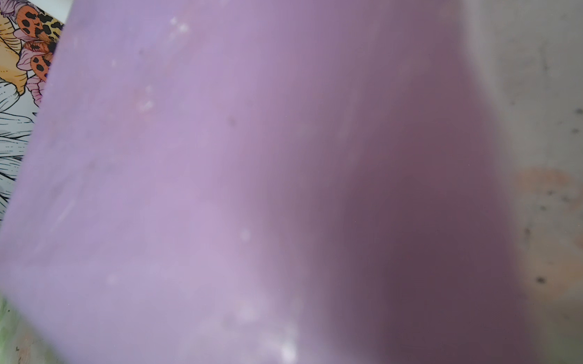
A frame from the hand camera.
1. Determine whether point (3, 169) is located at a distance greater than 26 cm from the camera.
Yes
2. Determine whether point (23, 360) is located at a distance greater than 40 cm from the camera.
No
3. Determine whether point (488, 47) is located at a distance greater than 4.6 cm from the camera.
Yes
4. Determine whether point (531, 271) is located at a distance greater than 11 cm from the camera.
No
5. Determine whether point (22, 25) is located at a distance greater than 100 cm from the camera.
No
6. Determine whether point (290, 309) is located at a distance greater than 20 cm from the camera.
No
